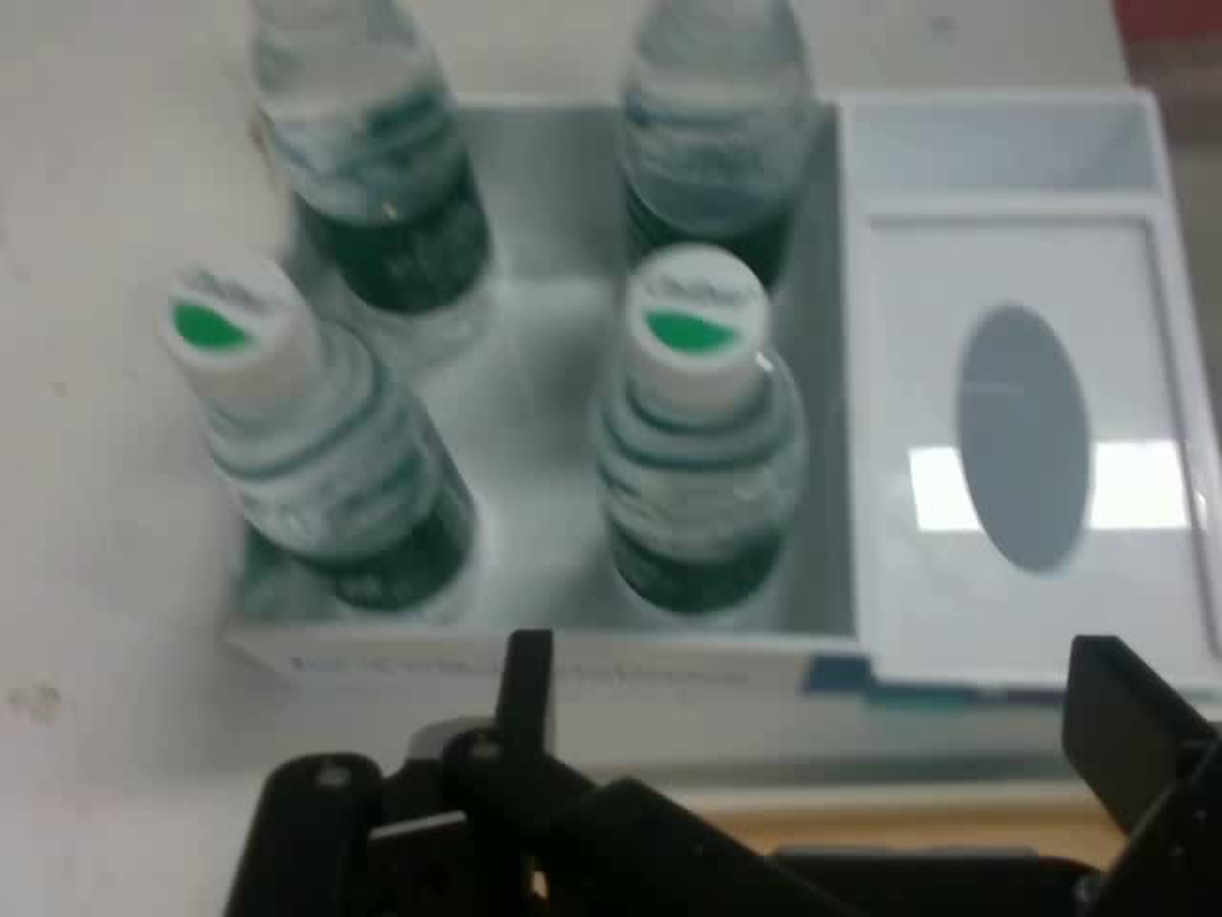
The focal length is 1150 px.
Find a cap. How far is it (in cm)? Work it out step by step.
Position in the image: (697, 323)
Edge pixels: (693, 411), (702, 245)
Apparent span = √((702 - 693)² + (411 - 245)²) = 166 px
Real span ≈ 3.7 cm
Depth = focal length · real span / apparent span = 1150 · 3.7 / 166 = 25.6 cm
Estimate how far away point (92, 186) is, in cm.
50.8
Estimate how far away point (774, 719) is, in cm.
40.7
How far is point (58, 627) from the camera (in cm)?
43.5
